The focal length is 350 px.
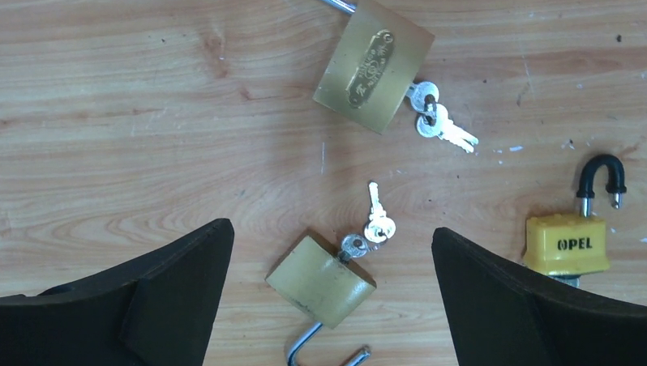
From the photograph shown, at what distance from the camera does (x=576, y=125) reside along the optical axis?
229 millimetres

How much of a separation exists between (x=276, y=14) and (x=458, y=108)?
131 millimetres

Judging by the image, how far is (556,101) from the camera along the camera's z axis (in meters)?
0.23

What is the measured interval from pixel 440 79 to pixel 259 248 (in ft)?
0.57

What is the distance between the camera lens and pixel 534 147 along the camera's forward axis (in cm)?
23.4

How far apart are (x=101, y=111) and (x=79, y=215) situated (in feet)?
0.27

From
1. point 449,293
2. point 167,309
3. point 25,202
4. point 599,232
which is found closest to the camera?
point 167,309

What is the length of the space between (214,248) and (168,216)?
5.95 inches

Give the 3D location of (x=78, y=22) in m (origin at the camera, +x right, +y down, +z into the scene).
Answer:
(-0.155, -0.102, 0.226)

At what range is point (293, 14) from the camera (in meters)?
0.22

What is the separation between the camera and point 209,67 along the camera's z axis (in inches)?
9.04

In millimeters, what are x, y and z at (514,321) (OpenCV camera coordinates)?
(45, 33, 80)

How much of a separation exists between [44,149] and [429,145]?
268 millimetres

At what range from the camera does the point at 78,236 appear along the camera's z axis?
26.7 centimetres

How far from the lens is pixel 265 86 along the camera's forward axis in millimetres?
231

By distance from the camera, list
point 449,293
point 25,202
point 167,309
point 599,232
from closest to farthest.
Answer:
point 167,309, point 449,293, point 599,232, point 25,202

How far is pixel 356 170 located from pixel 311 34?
0.305 ft

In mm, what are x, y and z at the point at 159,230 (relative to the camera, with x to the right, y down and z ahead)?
(-122, 36, 263)

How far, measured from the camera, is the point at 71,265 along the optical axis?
0.28m

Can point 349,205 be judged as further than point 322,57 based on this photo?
Yes

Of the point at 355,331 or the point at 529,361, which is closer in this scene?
the point at 529,361

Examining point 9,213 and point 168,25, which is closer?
point 168,25

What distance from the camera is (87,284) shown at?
0.265 ft
